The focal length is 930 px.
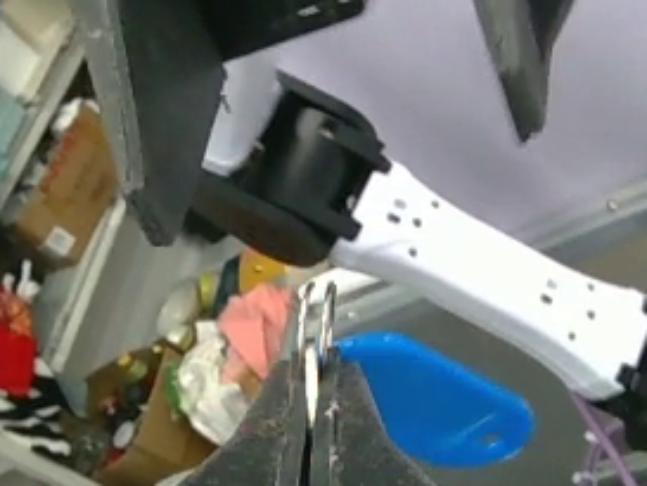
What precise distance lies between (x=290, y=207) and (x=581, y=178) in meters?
0.444

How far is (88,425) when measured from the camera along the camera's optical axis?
225.0cm

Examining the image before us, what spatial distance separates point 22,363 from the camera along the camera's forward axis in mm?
2099

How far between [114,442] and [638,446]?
1851 millimetres

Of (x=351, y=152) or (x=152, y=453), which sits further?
(x=152, y=453)

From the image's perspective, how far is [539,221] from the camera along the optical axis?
0.933m

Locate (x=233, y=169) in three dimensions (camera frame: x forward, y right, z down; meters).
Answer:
(0.526, -0.050, -0.041)

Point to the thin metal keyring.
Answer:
[321,323]

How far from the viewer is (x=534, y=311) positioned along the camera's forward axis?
21.75 inches

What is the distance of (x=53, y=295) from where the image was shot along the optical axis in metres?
2.379

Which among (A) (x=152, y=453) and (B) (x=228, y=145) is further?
(A) (x=152, y=453)

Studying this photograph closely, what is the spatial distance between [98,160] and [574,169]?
1.900m

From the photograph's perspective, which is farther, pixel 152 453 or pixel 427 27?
pixel 152 453

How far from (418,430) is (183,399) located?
2143 millimetres

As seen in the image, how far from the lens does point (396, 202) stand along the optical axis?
55.3 cm

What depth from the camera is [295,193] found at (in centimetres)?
53.4

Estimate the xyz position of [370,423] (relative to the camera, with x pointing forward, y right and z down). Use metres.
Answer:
(0.112, 0.006, 0.022)

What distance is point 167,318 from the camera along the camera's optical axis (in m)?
2.682

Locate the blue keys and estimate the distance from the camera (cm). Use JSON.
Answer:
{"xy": [439, 399], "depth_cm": 15.6}
